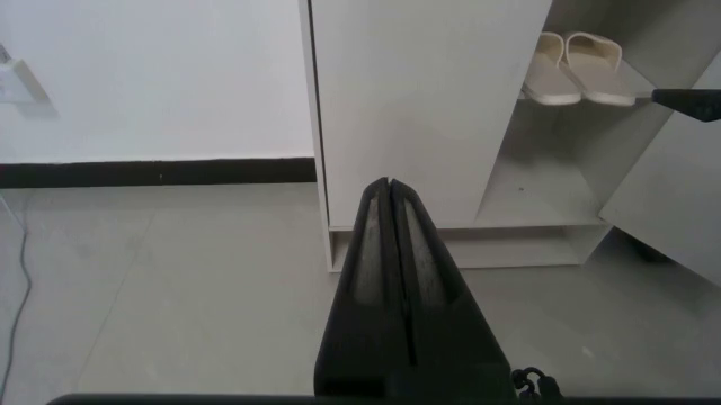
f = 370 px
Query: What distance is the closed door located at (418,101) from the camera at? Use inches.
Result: 16.6in.
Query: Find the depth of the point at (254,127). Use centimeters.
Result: That's 72.7cm.
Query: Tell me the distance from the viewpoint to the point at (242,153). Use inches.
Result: Maybe 30.2in.
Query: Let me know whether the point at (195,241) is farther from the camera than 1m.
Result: no
